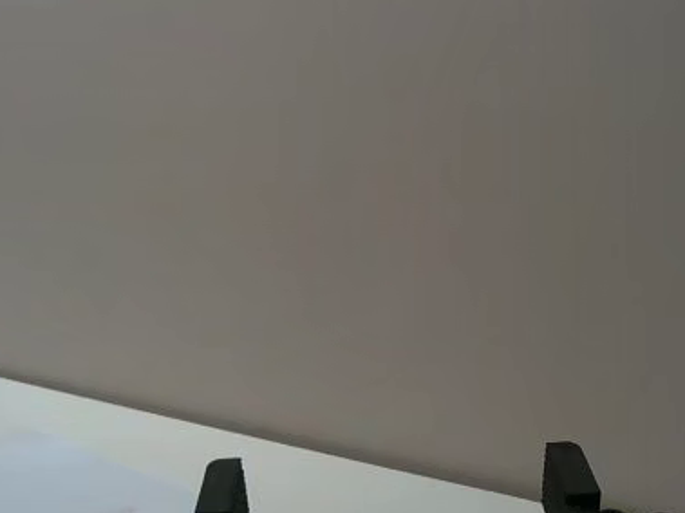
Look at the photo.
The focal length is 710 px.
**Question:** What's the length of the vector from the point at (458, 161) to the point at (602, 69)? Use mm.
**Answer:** roughly 98 mm

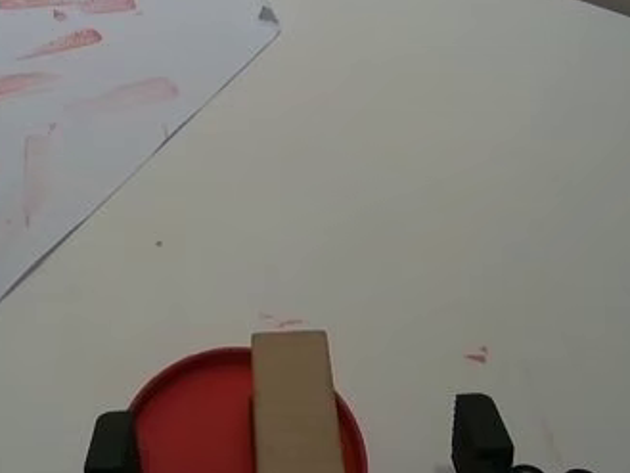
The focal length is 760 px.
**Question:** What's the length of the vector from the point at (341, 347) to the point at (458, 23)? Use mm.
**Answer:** roughly 185 mm

